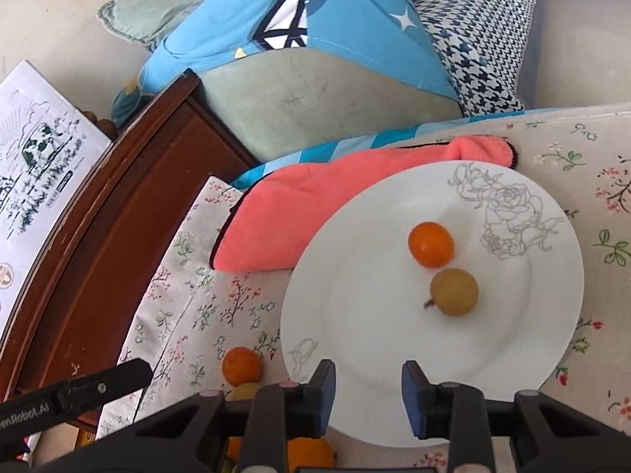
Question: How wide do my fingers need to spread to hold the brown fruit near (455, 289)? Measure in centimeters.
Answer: 2.8 centimeters

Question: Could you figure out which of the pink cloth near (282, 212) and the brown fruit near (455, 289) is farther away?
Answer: the pink cloth

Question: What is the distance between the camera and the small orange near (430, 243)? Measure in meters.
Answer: 0.226 meters

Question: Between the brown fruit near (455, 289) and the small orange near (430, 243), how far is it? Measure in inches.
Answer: 1.5 inches

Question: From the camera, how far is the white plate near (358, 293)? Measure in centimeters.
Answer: 25.6 centimeters

